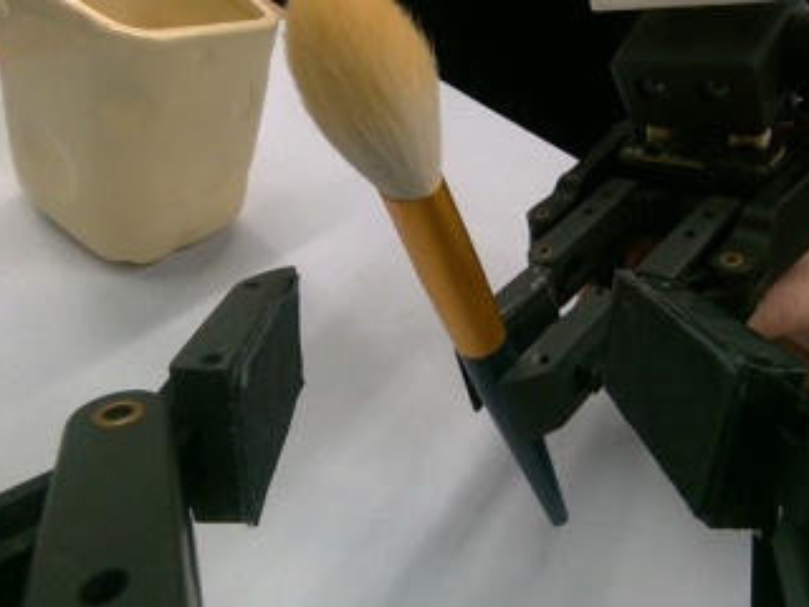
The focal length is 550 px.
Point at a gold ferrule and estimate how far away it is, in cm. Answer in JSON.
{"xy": [428, 221], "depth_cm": 9.7}
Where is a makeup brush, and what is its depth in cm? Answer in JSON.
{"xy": [360, 56], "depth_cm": 7.5}
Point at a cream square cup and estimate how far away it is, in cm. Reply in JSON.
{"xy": [132, 77], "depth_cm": 18.7}
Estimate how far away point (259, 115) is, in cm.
24.7
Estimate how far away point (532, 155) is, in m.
0.47
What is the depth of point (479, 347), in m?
0.12
